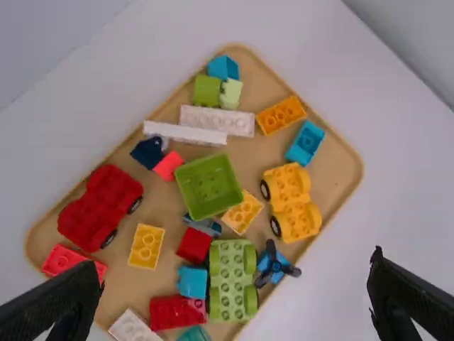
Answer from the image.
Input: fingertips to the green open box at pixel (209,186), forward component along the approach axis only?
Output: 8.9 inches
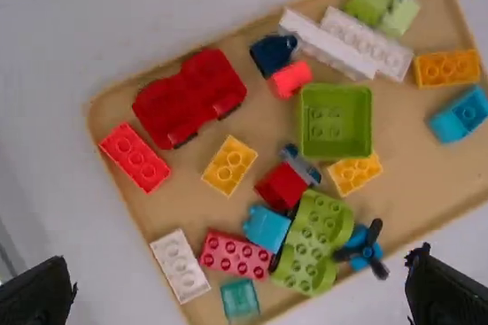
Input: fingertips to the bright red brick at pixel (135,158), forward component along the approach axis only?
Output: 8.2 inches
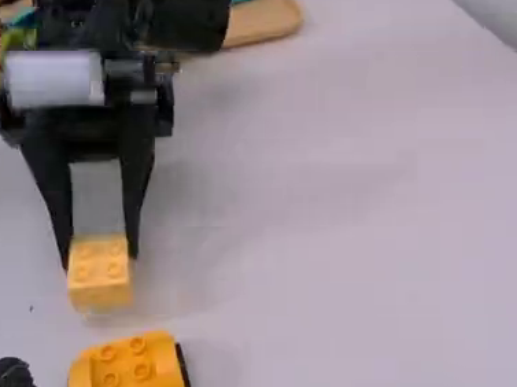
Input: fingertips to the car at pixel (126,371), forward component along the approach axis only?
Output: 5.6 inches
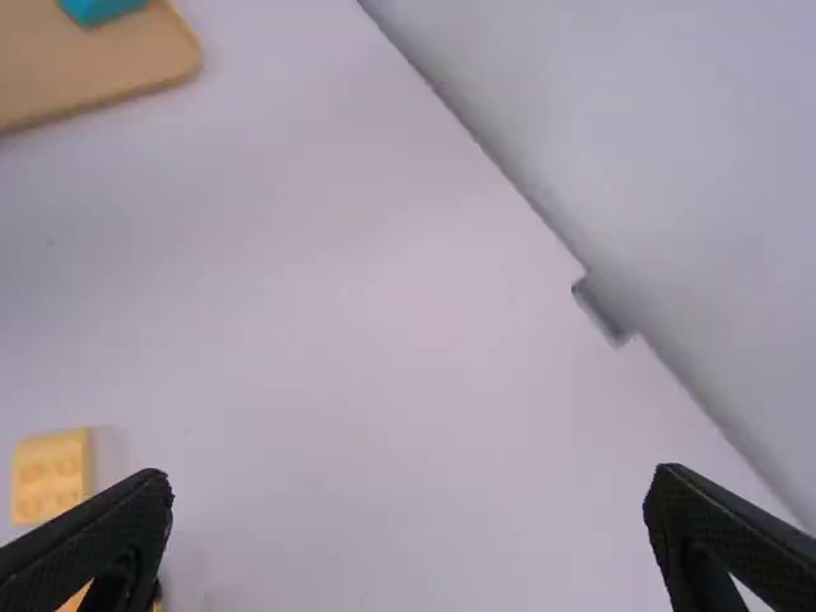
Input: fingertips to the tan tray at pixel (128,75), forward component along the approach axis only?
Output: 14.1 inches
